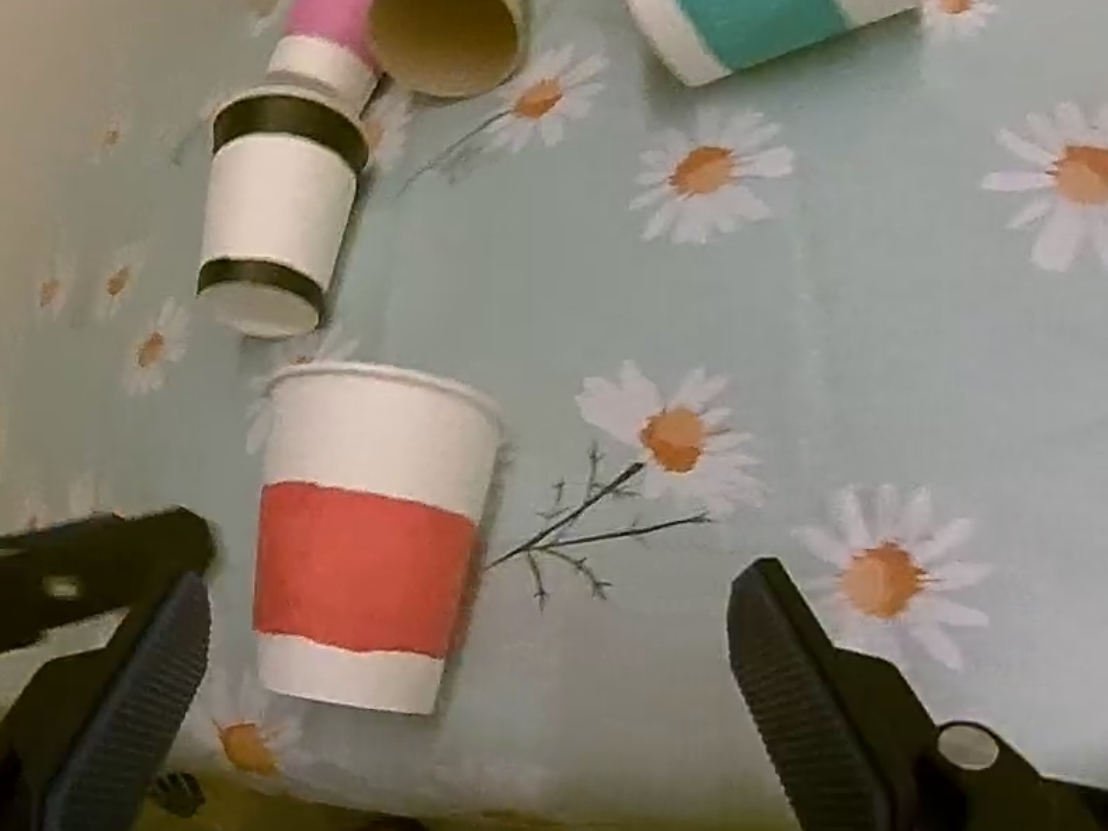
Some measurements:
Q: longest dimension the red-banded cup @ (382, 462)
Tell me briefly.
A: Maybe 9.3 centimeters.
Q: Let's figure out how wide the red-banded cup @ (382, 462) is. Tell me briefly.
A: Maybe 6.2 centimeters.
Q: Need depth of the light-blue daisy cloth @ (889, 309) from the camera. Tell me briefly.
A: It's about 22.1 centimeters away.
